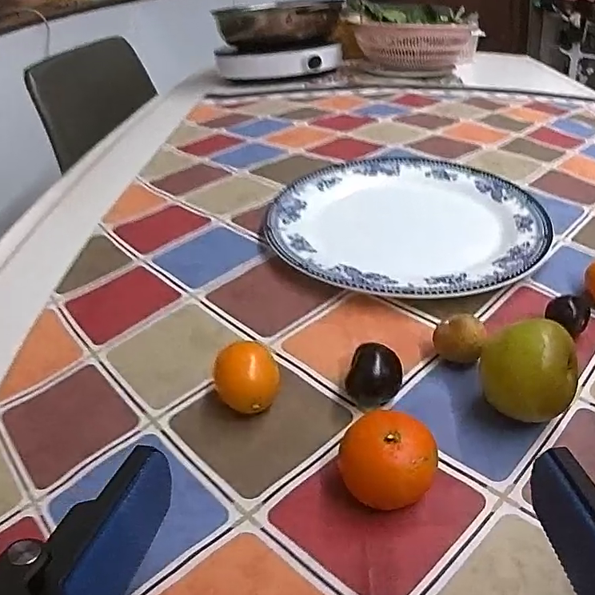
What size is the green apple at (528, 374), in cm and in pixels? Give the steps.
True size ≈ 4.6 cm
Endpoints: (525, 319), (531, 422)
Size in pixels = √((531 − 525)² + (422 − 319)²) = 103 px
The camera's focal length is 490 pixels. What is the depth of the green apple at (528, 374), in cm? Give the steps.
Depth = focal length × true size ÷ size in pixels = 490 × 4.6 ÷ 103 = 21.9 cm
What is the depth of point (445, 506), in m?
0.191
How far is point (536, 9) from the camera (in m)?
1.903
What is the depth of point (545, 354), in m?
0.200
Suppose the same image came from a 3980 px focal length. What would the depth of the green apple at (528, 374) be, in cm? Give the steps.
Depth = focal length × true size ÷ size in pixels = 3980 × 4.6 ÷ 103 = 177.7 cm
